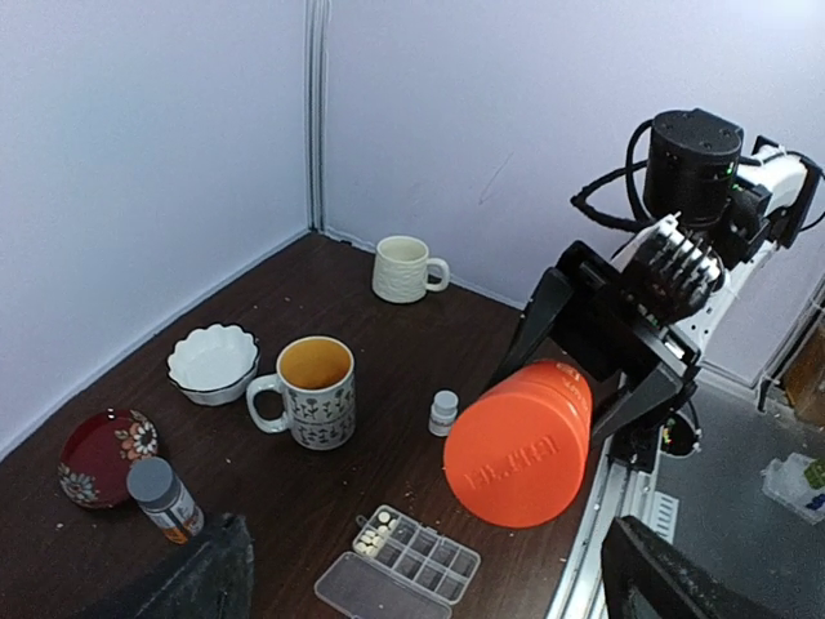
How far laterally do the gripper fingers have to travel to be aligned with the small white bottle located at (445, 402)?
a. 2.1 cm right
b. 2.1 cm left
-> a
Along the approach vector, what's the offset from the TCP to the small white bottle located at (445, 402)?
a. 37.8 cm
b. 122.9 cm
c. 68.2 cm
d. 221.5 cm
-> a
